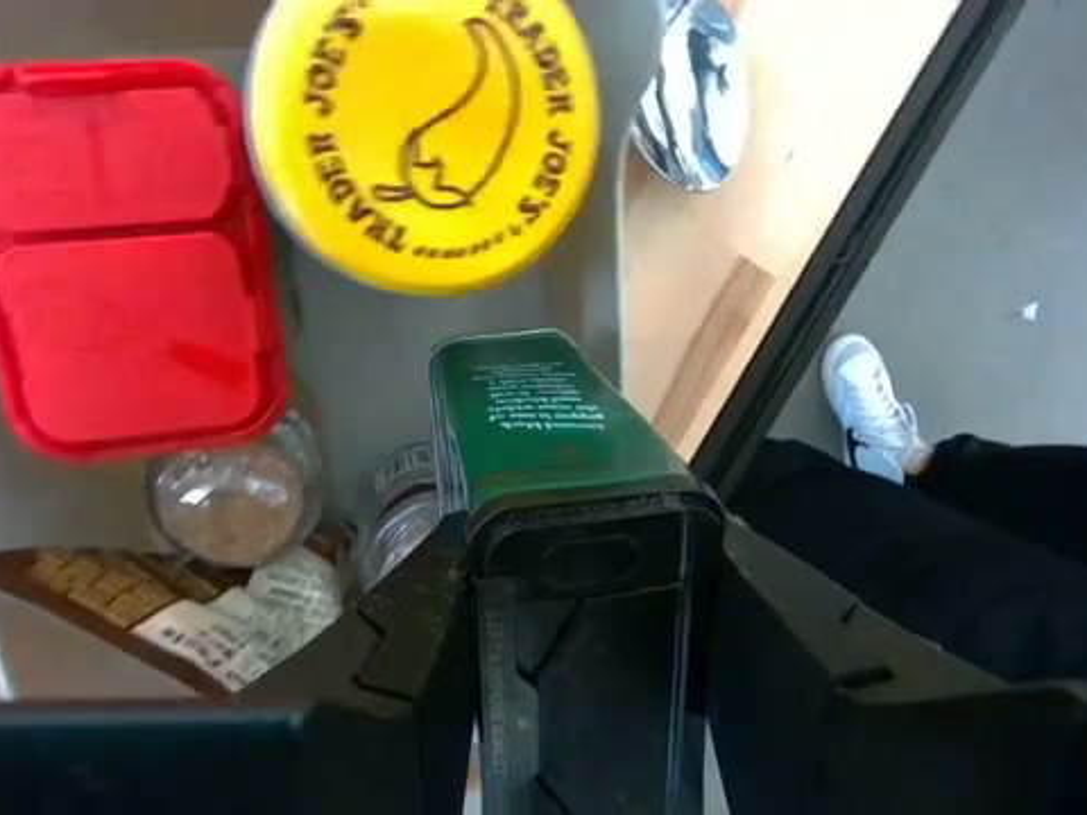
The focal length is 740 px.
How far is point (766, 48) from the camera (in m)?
0.218
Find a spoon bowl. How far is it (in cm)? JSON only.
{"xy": [689, 91], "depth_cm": 19.0}
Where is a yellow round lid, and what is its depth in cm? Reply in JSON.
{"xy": [435, 139], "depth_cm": 10.2}
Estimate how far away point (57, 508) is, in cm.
14.3
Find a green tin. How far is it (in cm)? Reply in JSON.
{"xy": [549, 442], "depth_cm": 10.3}
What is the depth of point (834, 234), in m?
0.239
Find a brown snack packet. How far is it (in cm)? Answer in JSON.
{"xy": [150, 610], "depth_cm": 14.0}
